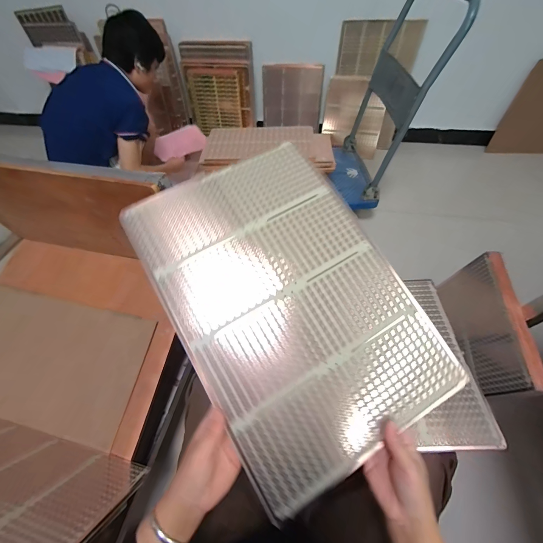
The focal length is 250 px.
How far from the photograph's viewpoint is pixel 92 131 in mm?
991

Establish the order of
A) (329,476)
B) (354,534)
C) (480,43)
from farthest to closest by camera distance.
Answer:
(480,43) > (354,534) > (329,476)

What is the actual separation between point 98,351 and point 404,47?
184.2 cm

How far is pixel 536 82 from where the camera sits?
142.9 centimetres

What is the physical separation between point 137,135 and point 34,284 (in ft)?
2.27

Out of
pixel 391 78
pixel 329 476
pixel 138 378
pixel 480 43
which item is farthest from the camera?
pixel 480 43

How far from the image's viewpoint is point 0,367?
2.038 ft

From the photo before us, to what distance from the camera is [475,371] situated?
22.52 inches

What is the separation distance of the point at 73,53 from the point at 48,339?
1640 mm

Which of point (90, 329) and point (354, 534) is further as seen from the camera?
point (90, 329)

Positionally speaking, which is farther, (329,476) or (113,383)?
(113,383)

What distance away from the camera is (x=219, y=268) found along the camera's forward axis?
37.0 cm

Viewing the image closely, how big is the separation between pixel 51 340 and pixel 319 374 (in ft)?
2.24

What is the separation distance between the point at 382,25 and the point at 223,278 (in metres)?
1.63

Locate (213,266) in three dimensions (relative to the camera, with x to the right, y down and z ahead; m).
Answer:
(-0.084, -0.008, 0.370)

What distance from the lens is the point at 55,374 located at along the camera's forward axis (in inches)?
24.10

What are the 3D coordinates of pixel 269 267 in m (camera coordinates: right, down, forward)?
(-0.004, -0.006, 0.372)

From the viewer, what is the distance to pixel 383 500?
0.31 meters

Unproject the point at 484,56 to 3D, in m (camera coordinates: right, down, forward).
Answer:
(1.109, -1.114, 1.322)

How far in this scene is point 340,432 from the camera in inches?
12.96

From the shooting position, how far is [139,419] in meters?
0.56

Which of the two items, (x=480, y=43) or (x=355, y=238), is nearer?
(x=355, y=238)

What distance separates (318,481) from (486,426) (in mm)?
310
